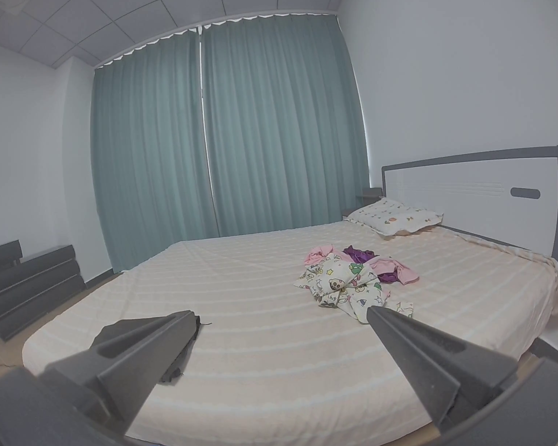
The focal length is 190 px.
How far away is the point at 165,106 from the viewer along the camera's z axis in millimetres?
1669

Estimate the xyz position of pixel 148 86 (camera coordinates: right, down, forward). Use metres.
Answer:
(-1.509, -1.580, 1.597)

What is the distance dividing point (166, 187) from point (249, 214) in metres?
0.973

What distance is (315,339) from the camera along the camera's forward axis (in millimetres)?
415

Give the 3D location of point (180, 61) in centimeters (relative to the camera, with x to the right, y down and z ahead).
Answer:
(-112.3, -183.5, 156.4)

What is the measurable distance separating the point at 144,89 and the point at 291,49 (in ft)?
5.757

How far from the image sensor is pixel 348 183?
193.3 cm

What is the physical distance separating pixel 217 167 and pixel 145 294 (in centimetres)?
145.1

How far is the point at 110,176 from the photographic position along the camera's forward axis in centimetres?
177.6

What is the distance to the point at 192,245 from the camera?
142.9 centimetres

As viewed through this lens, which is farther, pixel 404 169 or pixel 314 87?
pixel 314 87

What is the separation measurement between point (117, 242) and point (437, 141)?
3.326 meters

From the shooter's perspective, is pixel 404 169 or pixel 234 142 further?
pixel 234 142

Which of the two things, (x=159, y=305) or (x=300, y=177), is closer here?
(x=159, y=305)

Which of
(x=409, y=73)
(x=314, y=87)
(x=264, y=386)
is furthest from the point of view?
(x=314, y=87)

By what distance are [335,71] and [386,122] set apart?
87.8cm

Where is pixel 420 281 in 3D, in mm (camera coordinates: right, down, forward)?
(494, 205, 554)

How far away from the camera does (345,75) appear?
66.05 inches

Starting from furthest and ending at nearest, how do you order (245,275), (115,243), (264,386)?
(115,243) → (245,275) → (264,386)

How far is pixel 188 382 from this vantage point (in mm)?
298

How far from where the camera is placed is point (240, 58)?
5.281 feet

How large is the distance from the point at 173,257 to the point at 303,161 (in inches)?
57.72

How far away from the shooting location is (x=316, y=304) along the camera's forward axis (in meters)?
0.560
